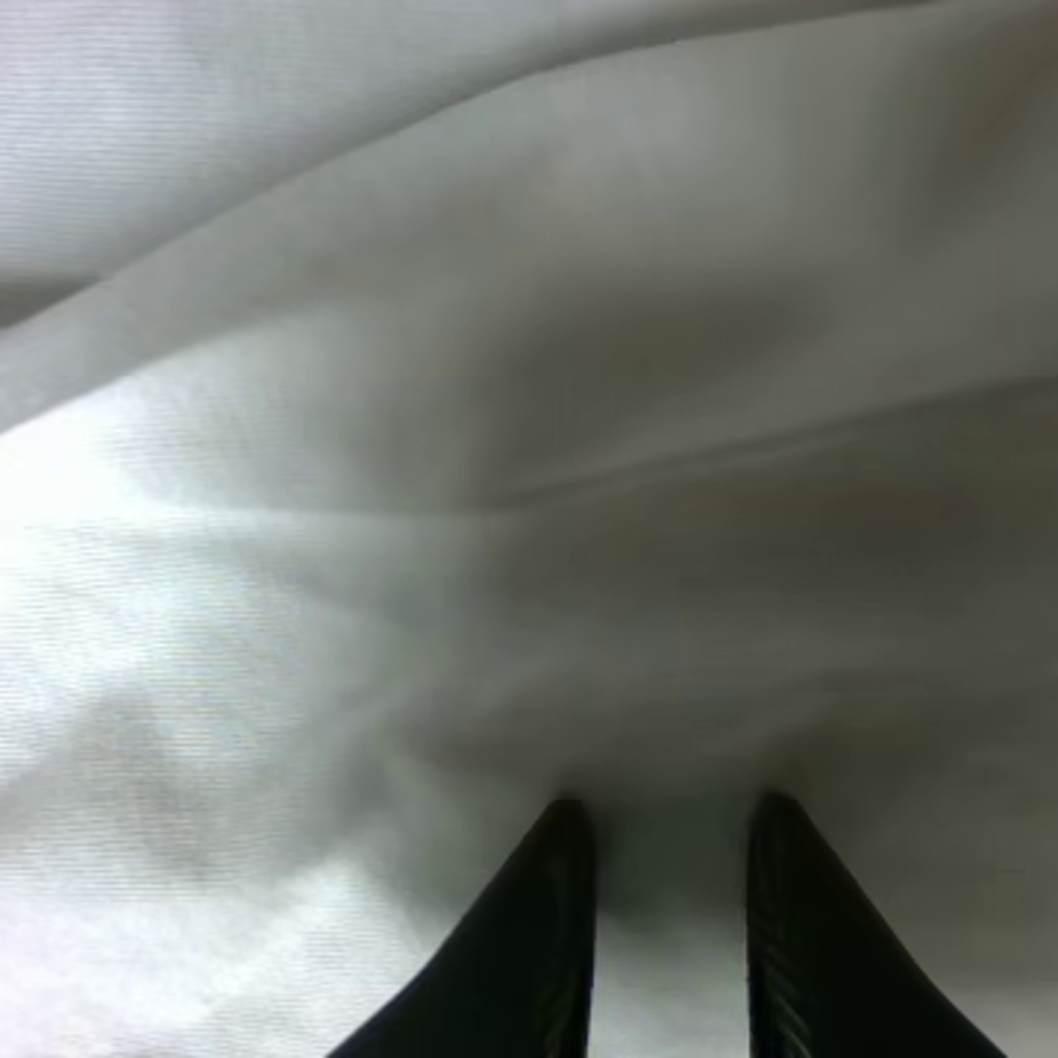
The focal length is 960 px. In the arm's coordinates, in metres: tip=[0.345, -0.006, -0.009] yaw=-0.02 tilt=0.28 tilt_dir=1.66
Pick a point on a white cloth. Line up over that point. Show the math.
White cloth: at (459, 407)
Where the gripper would land: (670, 850)
Offset right in the picture ≈ -0.021 m
Offset up in the picture ≈ 0.046 m
Picture right, in the arm's axes = (cos(yaw), sin(yaw)) = (cos(-0.02), sin(-0.02)) = (1.000, -0.020)
Picture up, in the arm's axes = (-sin(yaw), cos(yaw)) = (0.020, 1.000)
Move = offset right · picture right + offset up · picture up = -0.021 · (1.000, -0.020) + 0.046 · (0.020, 1.000) = (-0.020, 0.046) m
Goal = tip + move = (0.345, -0.006) + (-0.020, 0.046) = (0.325, 0.040) m
Length of the move = √((-0.020)² + 0.046²) = 0.050 m
Lined up to begin with (within 0.02 m)? 0.050 ≥ 0.02, so no
